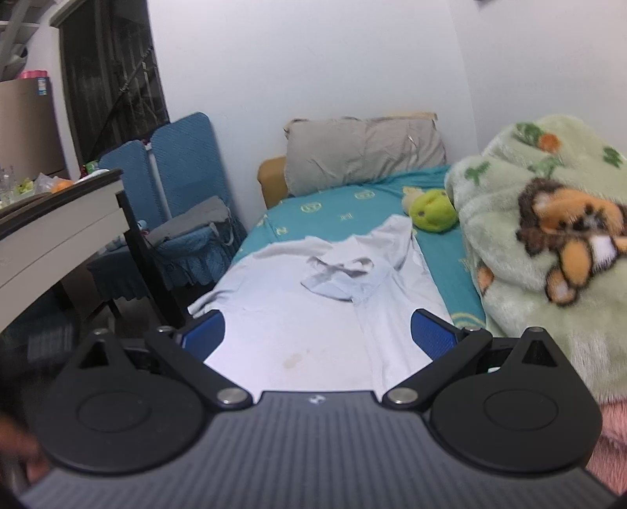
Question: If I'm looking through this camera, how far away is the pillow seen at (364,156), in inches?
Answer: 45.5 inches

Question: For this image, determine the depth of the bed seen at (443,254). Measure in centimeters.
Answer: 60.4 centimeters

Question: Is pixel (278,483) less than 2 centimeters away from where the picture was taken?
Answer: nope

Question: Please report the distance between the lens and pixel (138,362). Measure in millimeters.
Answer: 72 millimeters

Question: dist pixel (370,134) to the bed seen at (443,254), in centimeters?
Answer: 74.0 centimeters

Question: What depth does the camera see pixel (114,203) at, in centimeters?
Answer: 74.7 centimeters

